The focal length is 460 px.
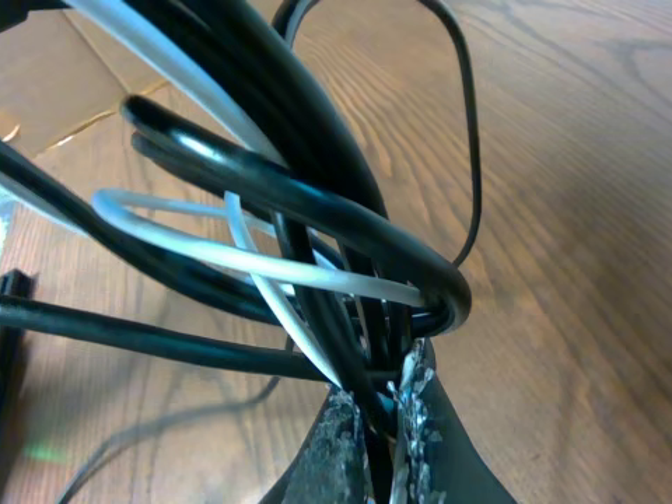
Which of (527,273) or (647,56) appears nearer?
(527,273)

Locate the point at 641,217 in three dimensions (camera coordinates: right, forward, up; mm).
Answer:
(201, 281, 23)

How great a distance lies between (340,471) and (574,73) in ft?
1.469

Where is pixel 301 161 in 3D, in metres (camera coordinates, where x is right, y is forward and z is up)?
(-0.005, 0.071, 0.014)

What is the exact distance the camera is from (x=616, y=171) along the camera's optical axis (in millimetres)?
313

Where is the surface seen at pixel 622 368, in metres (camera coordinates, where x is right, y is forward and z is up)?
(0.153, 0.230, -0.063)

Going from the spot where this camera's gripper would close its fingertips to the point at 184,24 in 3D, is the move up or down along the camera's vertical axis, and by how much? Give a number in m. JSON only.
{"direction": "up", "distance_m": 0.063}

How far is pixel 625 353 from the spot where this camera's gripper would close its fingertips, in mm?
206

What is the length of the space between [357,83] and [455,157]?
20.9cm

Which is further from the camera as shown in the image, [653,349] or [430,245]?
[430,245]

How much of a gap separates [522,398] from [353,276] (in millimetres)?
203

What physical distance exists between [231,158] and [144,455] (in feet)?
1.032

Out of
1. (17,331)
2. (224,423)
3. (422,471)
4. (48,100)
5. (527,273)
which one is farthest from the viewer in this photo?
(48,100)

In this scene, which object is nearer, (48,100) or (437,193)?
(437,193)

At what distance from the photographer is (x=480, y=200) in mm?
345

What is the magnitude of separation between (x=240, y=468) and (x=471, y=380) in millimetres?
151

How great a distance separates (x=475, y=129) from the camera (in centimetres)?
39.3

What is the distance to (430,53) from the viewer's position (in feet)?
1.712

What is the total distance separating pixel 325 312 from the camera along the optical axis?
8.5 centimetres

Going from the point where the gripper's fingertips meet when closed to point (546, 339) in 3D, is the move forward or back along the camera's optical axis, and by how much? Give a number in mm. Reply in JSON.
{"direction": "forward", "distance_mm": 162}

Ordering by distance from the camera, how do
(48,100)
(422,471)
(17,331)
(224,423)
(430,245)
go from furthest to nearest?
(48,100), (17,331), (430,245), (224,423), (422,471)

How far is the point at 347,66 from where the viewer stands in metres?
0.579

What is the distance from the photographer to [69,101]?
76.9cm

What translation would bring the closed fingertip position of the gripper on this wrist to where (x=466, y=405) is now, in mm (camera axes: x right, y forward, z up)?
(66, 157, -53)

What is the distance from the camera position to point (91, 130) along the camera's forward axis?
30.40 inches

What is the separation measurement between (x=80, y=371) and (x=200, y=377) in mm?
129

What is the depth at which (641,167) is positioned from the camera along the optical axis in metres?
0.305
